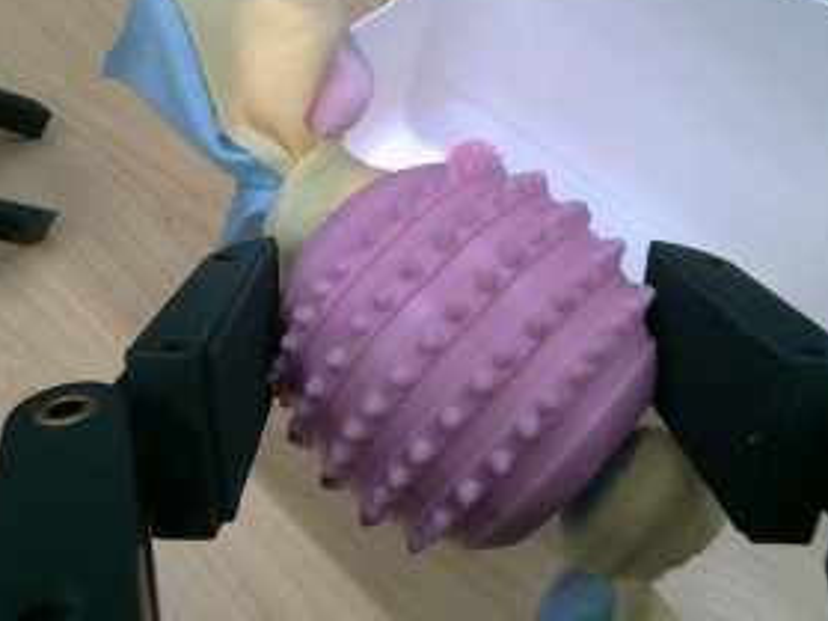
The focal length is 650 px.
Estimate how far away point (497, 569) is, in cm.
26.6
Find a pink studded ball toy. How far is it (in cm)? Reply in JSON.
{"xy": [464, 366], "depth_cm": 8.1}
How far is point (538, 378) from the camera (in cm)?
8.1
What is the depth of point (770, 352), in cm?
7.1
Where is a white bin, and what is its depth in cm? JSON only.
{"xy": [761, 135], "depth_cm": 28.1}
